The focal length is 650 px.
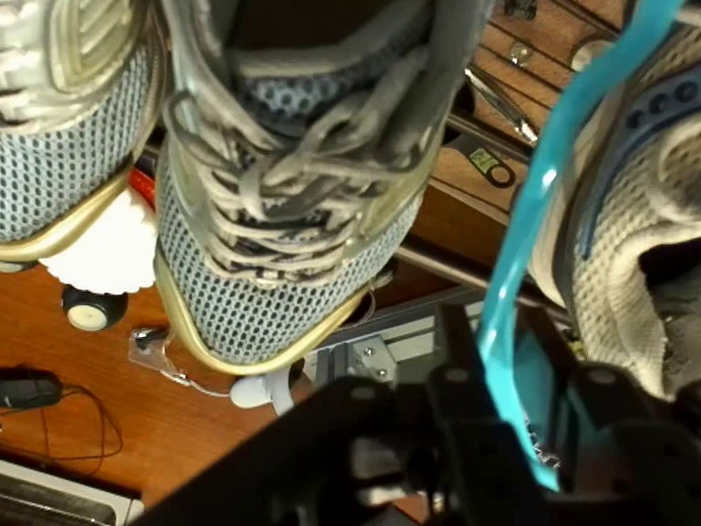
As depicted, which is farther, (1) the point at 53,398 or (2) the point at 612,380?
(1) the point at 53,398

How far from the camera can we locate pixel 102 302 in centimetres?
70.1

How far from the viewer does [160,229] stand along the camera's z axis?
0.253 meters

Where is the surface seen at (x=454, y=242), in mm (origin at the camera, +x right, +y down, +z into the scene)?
(109, -21, 686)

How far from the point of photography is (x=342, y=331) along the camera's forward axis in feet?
2.525

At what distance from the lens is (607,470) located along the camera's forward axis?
0.324 feet

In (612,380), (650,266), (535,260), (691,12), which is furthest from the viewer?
(535,260)

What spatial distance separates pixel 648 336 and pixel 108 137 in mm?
199

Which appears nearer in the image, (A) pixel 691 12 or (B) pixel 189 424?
(A) pixel 691 12

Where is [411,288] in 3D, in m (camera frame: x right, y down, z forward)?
(0.070, 0.030, 0.744)

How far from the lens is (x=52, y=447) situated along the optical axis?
3.141 feet

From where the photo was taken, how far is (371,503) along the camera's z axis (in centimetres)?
12.1

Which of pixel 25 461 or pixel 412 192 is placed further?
pixel 25 461

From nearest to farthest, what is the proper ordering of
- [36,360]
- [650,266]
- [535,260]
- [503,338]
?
1. [503,338]
2. [650,266]
3. [535,260]
4. [36,360]

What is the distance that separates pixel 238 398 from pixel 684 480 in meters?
0.799

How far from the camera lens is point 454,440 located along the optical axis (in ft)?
0.323

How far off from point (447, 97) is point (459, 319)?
0.174ft

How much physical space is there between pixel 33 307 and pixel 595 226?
720 mm

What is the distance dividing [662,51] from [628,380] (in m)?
0.125

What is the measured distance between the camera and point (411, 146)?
0.155 meters

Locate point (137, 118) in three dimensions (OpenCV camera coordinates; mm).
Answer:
(-74, -50, 231)

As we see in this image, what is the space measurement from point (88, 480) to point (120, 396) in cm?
22.5

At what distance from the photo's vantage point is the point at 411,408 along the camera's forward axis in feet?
0.404
